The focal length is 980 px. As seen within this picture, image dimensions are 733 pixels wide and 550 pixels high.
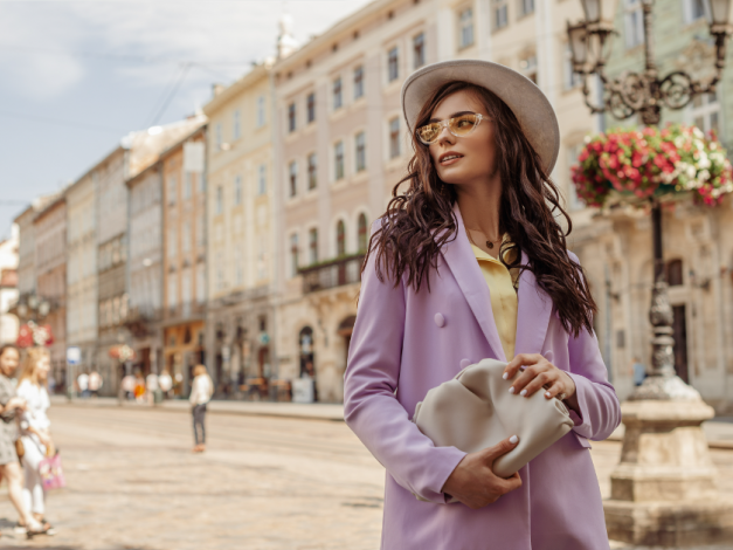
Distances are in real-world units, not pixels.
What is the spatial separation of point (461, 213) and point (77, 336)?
240 feet

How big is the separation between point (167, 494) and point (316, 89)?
31.8 metres

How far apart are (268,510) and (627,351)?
17.7m

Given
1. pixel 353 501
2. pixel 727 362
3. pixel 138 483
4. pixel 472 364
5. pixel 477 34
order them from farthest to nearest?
pixel 477 34 > pixel 727 362 > pixel 138 483 > pixel 353 501 > pixel 472 364

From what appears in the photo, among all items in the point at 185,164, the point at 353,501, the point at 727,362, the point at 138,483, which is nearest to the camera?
the point at 353,501

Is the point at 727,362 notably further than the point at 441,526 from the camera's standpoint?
Yes

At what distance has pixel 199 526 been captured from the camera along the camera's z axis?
839 centimetres

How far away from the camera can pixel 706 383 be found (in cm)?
2267

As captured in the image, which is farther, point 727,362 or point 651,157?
point 727,362

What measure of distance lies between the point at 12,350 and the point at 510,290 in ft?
23.8

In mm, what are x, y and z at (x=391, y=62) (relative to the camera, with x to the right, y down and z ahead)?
(900, -7778, 36030)

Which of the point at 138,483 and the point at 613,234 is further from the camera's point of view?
the point at 613,234

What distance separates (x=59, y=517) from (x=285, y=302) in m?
31.9

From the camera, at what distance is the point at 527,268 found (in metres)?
2.13

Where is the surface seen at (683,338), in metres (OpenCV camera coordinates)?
(7.68, 1.54, 23.81)

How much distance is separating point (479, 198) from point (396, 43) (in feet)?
112

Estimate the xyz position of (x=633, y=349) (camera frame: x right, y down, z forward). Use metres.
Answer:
(6.77, 1.88, 24.94)

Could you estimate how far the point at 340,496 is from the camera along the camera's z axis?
1013 cm

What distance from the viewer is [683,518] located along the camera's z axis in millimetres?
6555

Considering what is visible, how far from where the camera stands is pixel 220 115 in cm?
4898

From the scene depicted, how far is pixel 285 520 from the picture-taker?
863 centimetres

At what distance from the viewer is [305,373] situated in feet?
127

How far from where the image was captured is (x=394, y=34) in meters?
35.5
